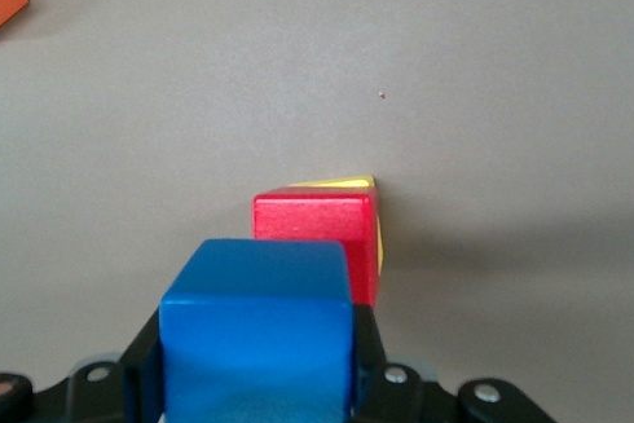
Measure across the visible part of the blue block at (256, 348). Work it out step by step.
True size ≈ 4.9 cm
Opposite edges: (163, 348), (351, 348)
Size in the image = 351 - 163 = 188 px
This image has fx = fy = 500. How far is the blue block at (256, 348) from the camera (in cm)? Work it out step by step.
Distance = focal length × true size / size in the image = 500 × 4.9 / 188 = 13.0 cm
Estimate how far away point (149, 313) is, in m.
0.320
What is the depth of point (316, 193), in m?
0.207
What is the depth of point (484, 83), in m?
0.282
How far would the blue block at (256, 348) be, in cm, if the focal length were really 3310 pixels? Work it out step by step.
Distance = focal length × true size / size in the image = 3310 × 4.9 / 188 = 86.3 cm
